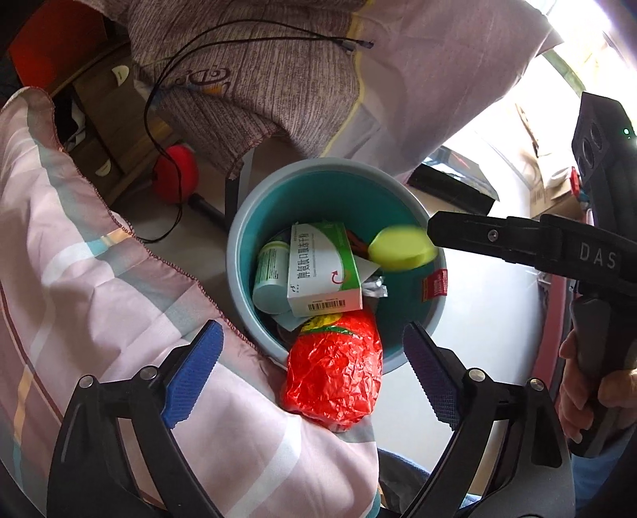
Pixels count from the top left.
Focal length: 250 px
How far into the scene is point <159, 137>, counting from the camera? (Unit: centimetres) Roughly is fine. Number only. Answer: 50
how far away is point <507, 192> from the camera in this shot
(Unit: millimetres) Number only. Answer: 1017
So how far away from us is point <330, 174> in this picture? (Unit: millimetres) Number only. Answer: 272
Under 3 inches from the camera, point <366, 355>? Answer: No
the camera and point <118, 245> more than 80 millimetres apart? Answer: Yes
